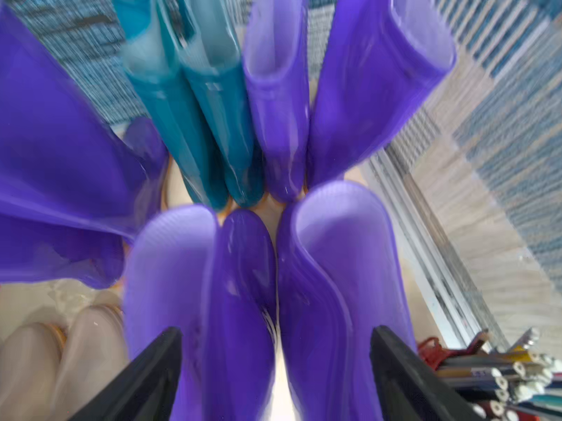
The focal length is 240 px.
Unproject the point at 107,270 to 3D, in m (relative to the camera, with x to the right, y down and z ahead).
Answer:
(-0.241, 0.077, 0.323)

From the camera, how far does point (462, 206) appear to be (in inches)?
14.11

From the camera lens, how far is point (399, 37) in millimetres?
176

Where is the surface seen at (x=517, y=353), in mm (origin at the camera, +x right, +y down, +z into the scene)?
(176, 100, 181)

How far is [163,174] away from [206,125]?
235 millimetres

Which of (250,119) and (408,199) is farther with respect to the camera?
(408,199)

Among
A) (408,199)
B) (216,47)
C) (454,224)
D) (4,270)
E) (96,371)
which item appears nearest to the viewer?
(216,47)

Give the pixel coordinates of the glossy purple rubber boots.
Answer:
(242, 291)

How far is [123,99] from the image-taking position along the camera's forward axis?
18.67 inches

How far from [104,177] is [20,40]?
0.12 meters

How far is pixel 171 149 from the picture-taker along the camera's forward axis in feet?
0.76

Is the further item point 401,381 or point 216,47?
point 216,47

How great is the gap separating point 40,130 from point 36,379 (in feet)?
1.00

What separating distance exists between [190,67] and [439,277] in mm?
440

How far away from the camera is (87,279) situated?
30.2cm

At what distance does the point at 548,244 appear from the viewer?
0.26m

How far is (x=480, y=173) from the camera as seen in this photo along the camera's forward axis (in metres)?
0.32

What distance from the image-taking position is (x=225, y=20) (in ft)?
0.56
